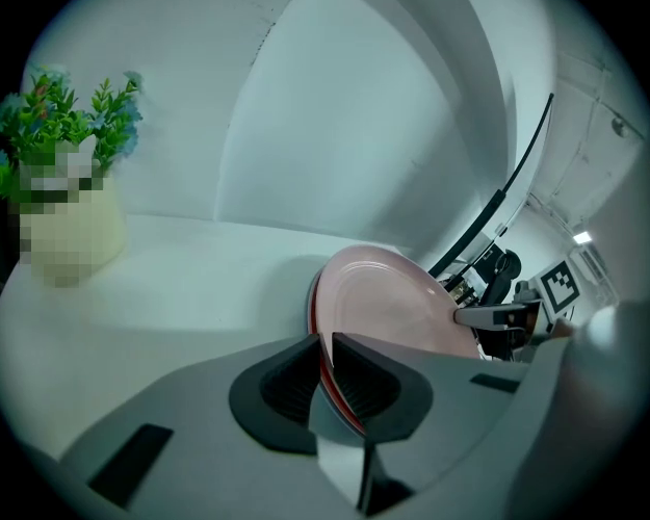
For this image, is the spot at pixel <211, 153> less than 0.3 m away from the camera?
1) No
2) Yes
2
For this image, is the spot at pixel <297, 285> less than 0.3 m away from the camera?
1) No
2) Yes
2
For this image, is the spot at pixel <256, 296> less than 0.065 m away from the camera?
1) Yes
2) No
2
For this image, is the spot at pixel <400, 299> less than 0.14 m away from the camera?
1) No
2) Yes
1
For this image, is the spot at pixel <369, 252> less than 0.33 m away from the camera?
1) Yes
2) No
1
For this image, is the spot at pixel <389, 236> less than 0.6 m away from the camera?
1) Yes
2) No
2
